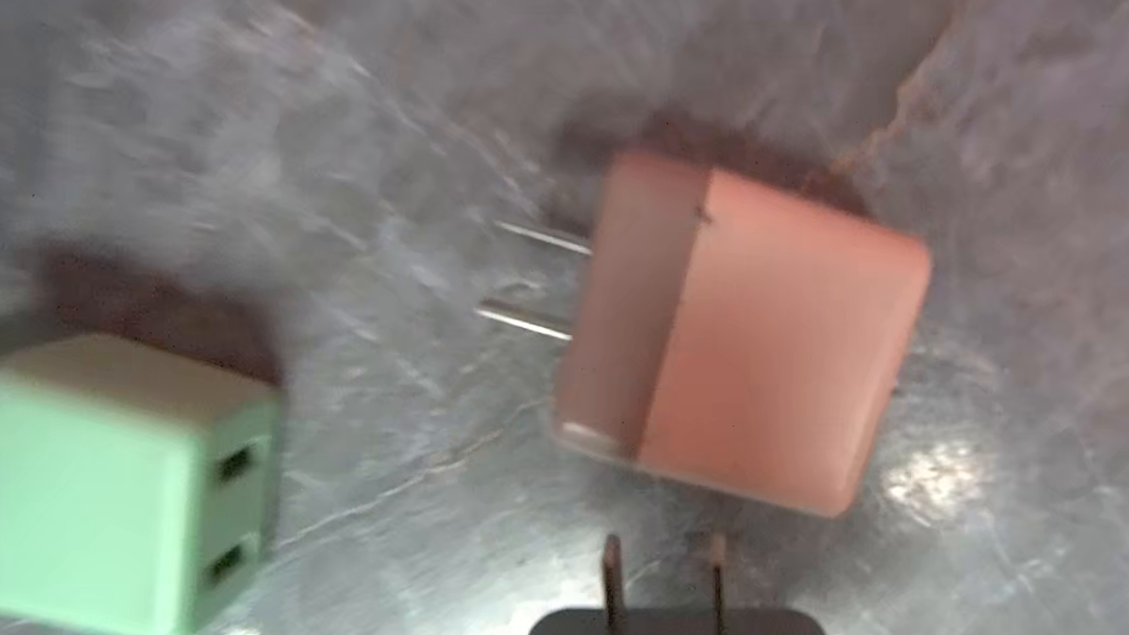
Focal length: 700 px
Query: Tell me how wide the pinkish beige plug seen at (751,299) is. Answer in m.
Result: 0.045 meters
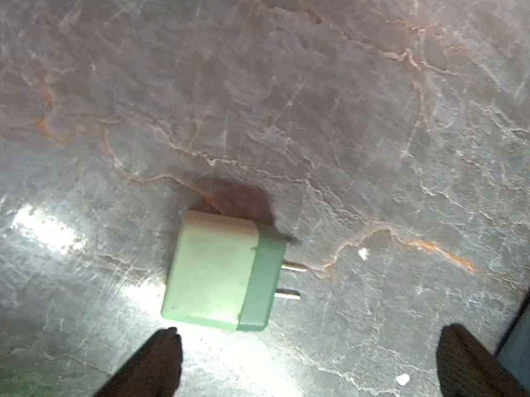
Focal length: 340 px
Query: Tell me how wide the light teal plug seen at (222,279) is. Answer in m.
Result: 0.045 meters
